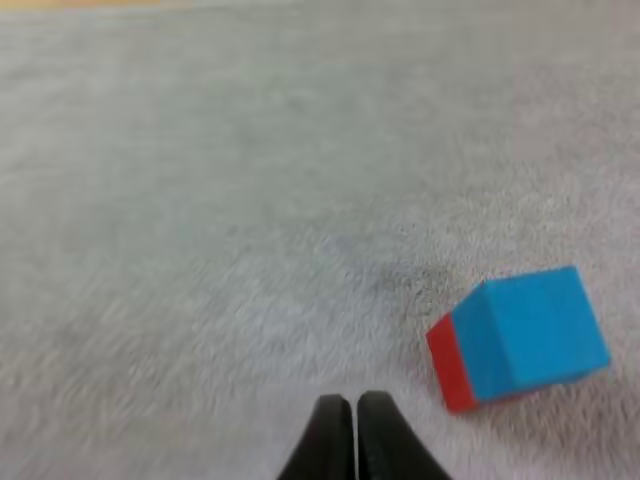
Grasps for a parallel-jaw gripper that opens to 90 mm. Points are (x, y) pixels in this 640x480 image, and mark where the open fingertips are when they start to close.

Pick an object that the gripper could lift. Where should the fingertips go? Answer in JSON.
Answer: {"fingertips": [[492, 257], [518, 447]]}

